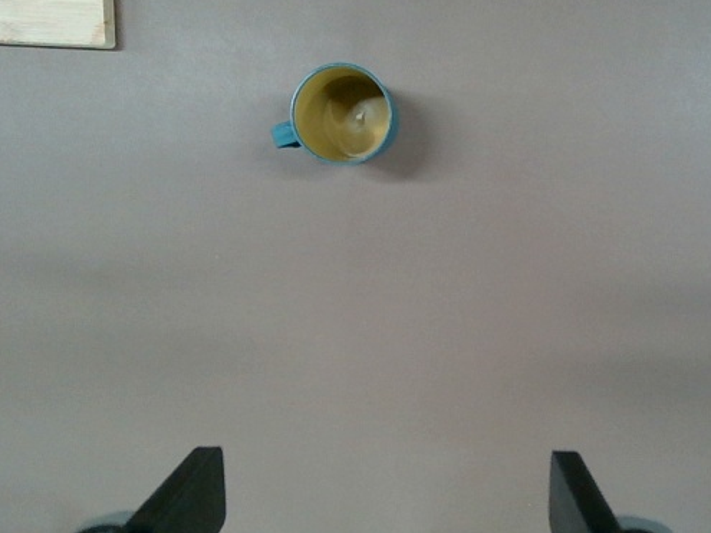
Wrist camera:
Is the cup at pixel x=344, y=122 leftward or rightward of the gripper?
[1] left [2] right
1
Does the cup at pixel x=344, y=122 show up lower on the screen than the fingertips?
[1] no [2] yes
1
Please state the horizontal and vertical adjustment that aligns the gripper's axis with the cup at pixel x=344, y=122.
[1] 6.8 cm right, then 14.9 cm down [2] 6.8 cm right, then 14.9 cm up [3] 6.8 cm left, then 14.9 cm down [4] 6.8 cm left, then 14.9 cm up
4
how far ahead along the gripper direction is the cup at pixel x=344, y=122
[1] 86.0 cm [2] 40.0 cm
2
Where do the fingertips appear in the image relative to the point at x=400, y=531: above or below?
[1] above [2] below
1
